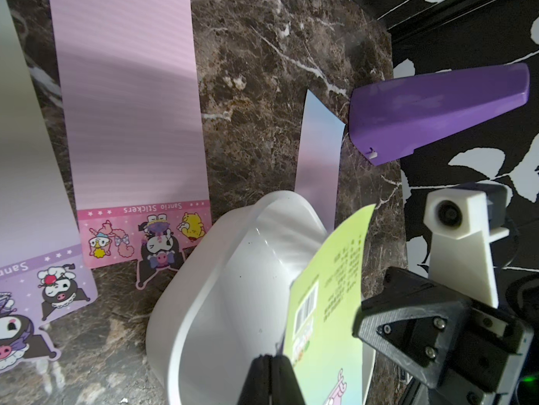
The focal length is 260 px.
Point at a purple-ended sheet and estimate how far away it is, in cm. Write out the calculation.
Position in the image: (123, 37)
Opposite edges: (68, 144), (201, 131)
Span in pixels = sqrt((201 - 68)**2 + (144 - 131)**2) = 134 px
True span ~ 9.3 cm
Depth = focal length * true span / span in pixels = 260 * 9.3 / 134 = 18.0 cm
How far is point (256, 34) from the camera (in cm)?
26.9
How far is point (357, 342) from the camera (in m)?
0.180
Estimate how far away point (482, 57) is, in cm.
50.8
